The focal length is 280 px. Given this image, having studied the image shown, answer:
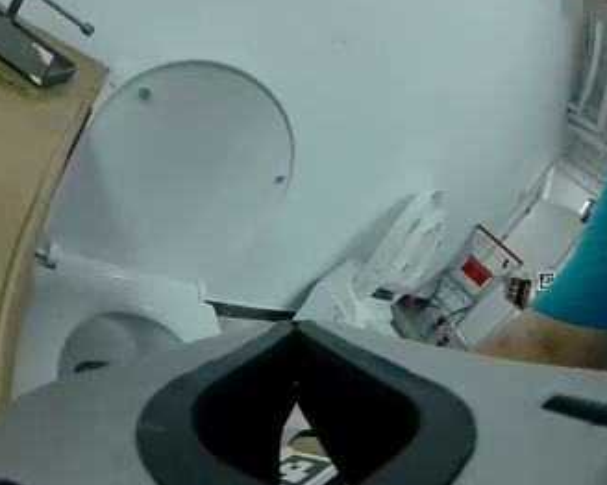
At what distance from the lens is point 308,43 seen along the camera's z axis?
555 mm

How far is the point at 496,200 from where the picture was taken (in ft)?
6.657

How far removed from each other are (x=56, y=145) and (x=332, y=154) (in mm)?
742

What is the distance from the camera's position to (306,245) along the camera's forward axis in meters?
1.112

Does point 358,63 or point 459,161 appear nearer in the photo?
point 358,63

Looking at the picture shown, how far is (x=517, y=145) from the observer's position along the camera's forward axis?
1.562 metres

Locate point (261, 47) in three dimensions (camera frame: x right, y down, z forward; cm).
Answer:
(-9.1, -43.0, 51.7)

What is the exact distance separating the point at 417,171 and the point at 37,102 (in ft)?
4.053

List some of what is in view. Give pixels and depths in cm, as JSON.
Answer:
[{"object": "upright lid", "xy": [195, 150], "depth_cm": 39.0}]

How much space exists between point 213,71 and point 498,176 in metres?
2.045

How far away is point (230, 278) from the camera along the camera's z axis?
3.406 ft

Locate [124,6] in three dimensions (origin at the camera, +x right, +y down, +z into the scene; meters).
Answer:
(-0.332, -0.420, 0.338)

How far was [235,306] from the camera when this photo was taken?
3.928 ft

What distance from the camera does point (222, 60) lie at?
0.502 metres

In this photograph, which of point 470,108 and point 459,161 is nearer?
point 470,108

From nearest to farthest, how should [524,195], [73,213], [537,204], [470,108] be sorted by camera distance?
[73,213], [470,108], [524,195], [537,204]

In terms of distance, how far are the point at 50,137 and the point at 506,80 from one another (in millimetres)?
1618

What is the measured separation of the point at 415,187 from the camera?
4.018ft
